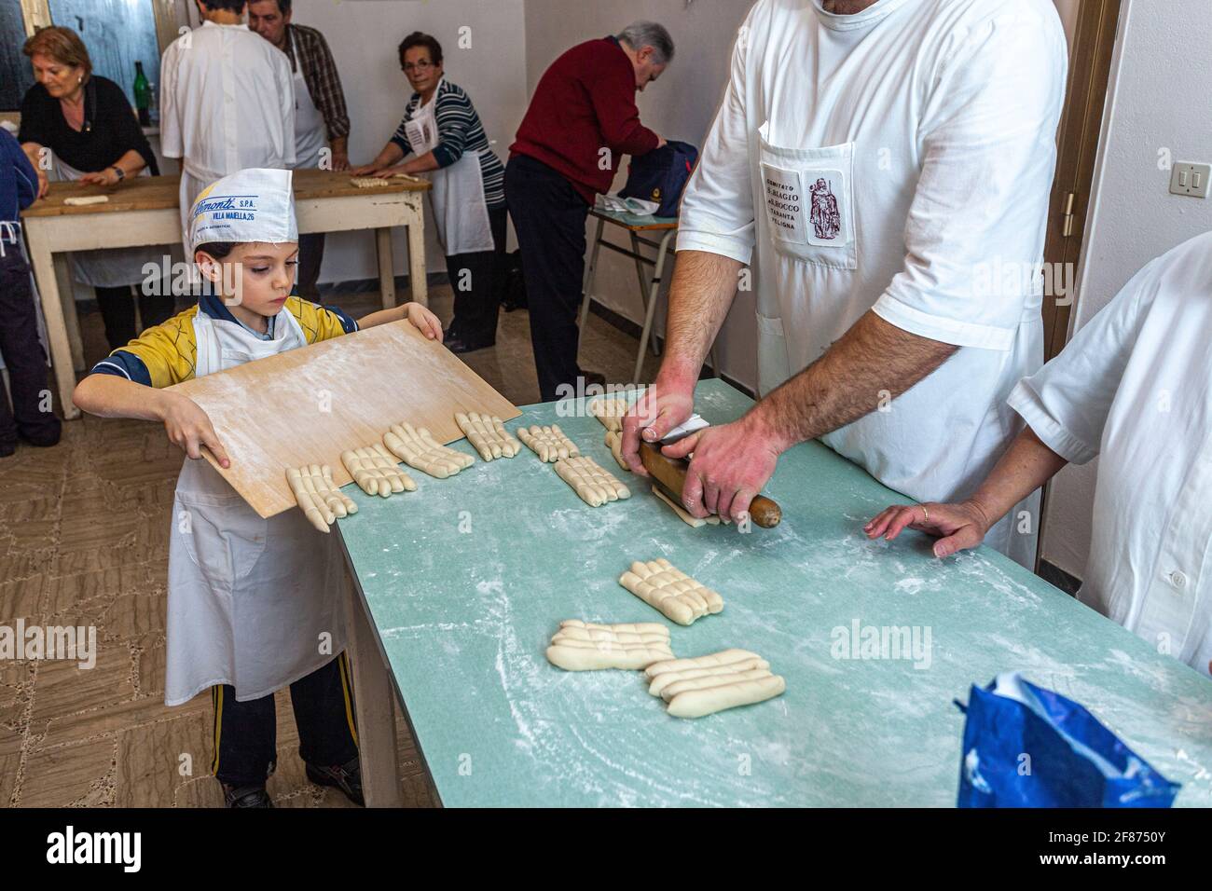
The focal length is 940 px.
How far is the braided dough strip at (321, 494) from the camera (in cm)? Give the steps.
Endpoints: (286, 469), (330, 531)
Real size ≈ 13.2 cm
Apparent size = √((330 - 286)² + (531 - 469)²) = 76 px
Depth = focal length · real size / apparent size = 940 · 13.2 / 76 = 163.3 cm
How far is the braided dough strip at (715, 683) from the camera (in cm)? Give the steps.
Endpoints: (651, 695), (772, 672)
Real size ≈ 14.8 cm
Apparent size = √((772 - 651)² + (695 - 672)²) = 123 px
Depth = focal length · real size / apparent size = 940 · 14.8 / 123 = 113.1 cm
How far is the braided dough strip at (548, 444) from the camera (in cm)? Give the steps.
Endpoints: (517, 430), (580, 455)
Real size ≈ 13.7 cm
Apparent size = √((580 - 517)² + (455 - 430)²) = 68 px
Depth = focal length · real size / apparent size = 940 · 13.7 / 68 = 189.4 cm
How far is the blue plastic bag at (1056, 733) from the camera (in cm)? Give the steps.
Endpoints: (958, 784), (1180, 787)
Real size ≈ 17.6 cm
Apparent size = √((1180 - 958)² + (787 - 784)²) = 222 px
Depth = focal length · real size / apparent size = 940 · 17.6 / 222 = 74.5 cm
